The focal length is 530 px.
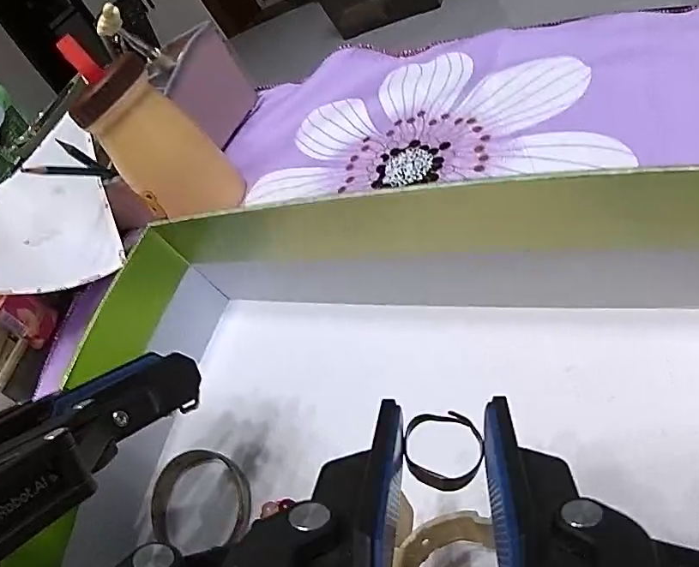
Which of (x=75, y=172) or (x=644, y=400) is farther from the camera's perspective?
(x=75, y=172)

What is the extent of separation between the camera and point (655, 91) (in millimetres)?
243

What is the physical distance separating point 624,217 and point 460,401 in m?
0.095

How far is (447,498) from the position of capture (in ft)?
0.585

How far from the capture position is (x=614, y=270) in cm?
16.5

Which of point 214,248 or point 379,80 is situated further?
point 379,80

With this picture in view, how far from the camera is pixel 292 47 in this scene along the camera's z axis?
75.06 inches

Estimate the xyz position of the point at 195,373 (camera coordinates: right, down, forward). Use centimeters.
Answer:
(-5.9, 3.4, 19.5)

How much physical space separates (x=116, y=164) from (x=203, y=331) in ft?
0.484

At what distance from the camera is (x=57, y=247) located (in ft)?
1.310

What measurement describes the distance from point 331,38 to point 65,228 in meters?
1.599

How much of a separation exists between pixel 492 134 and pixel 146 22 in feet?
1.263

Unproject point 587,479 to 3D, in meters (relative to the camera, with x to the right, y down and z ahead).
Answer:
(0.078, 0.067, 0.155)

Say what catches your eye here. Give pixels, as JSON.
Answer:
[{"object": "thin dark loop bracelet", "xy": [447, 479]}, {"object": "silver bangle", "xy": [200, 500]}]

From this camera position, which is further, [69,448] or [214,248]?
[214,248]

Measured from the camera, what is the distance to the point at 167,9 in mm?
2444

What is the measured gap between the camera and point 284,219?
217 millimetres

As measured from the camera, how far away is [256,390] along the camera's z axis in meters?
0.262
